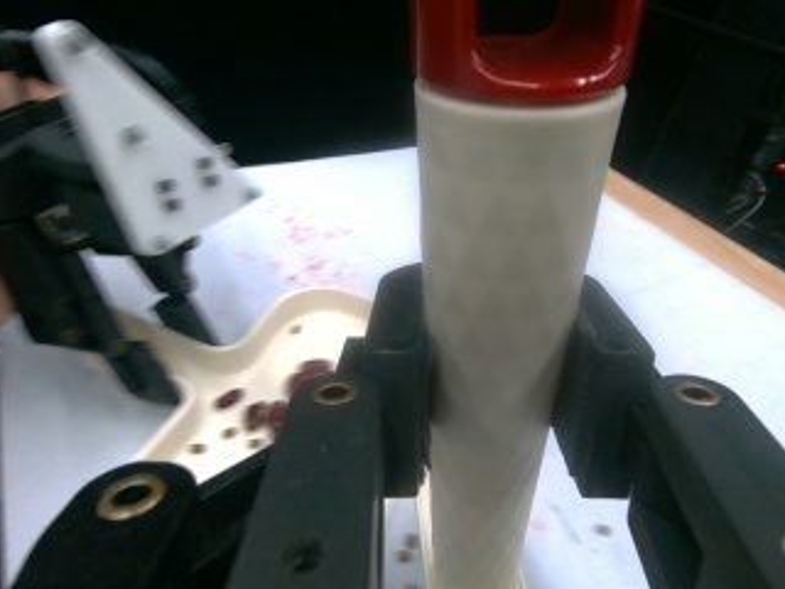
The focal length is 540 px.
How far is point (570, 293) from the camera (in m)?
0.078
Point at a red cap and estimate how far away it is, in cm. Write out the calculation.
Location: (555, 67)
Endpoints: (415, 51), (634, 51)
Size in pixels = 634 − 415 = 219 px
True size ≈ 2.6 cm
Depth = focal length × true size ÷ size in pixels = 540 × 2.6 ÷ 219 = 6.4 cm
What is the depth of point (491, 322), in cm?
7.6
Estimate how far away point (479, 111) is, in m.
0.061
